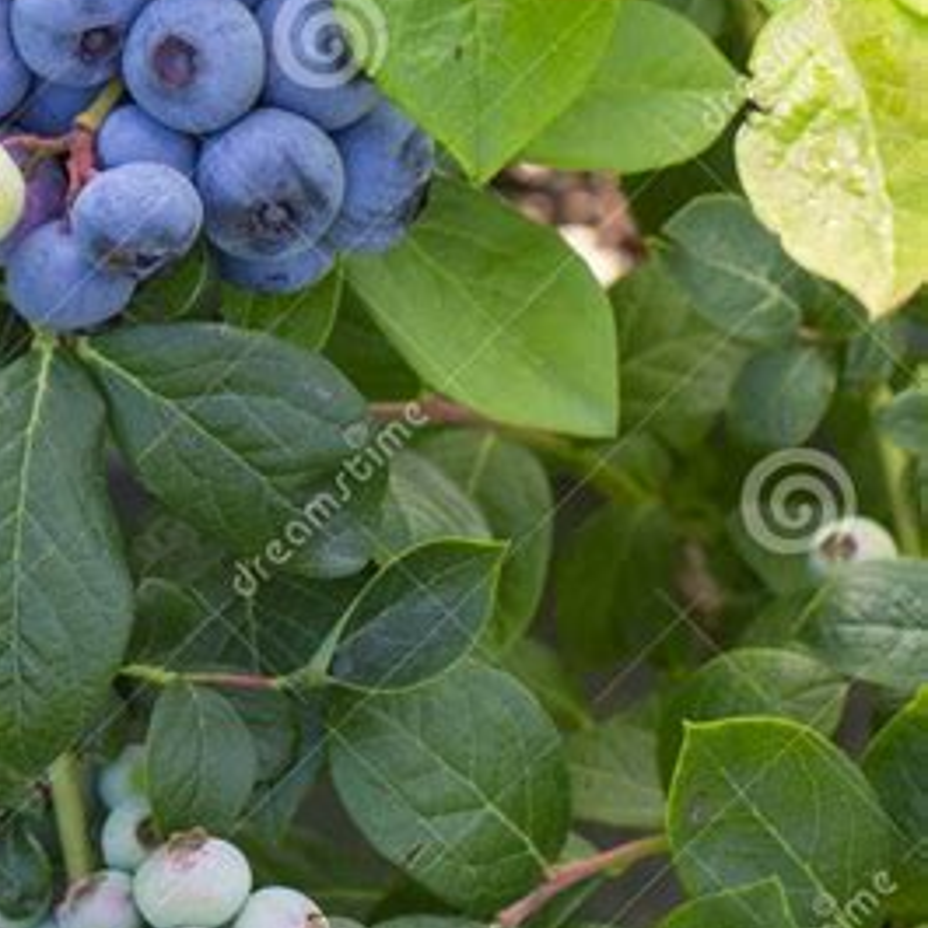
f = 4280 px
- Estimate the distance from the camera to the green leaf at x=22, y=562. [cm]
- 44.2 centimetres or so.
